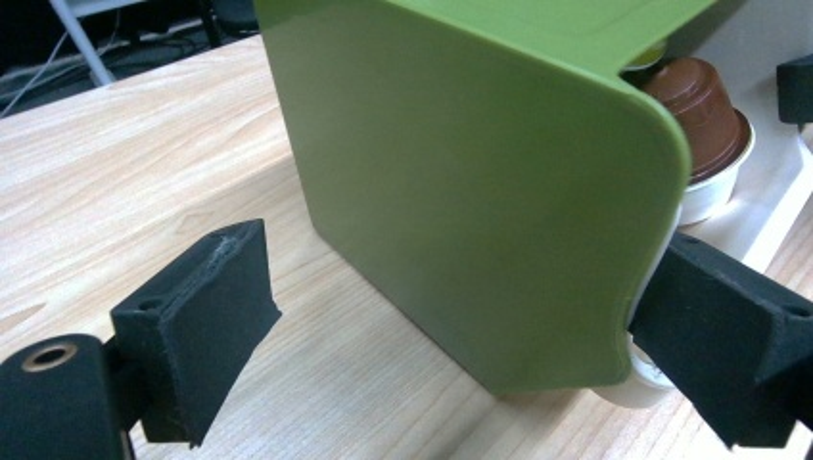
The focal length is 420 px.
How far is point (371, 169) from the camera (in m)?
0.14
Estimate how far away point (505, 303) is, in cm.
11.7
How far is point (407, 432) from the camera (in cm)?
15.1
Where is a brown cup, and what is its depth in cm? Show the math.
Location: (685, 87)
Edge pixels: (672, 61), (725, 165)
Size in pixels = sqrt((725 - 672)^2 + (165 - 61)^2) = 117 px
Physical size: about 4.3 cm
Depth = focal length * physical size / size in pixels = 420 * 4.3 / 117 = 15.4 cm
